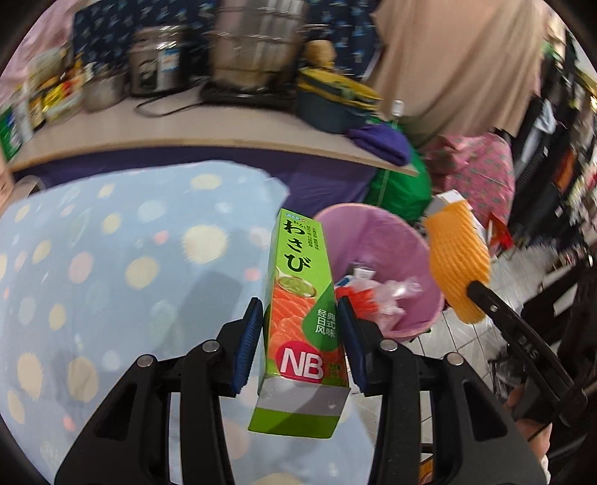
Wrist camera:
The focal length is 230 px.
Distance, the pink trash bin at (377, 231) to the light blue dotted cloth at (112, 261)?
451 mm
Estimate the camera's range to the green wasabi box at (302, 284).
120 mm
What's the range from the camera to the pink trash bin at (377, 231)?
431 mm
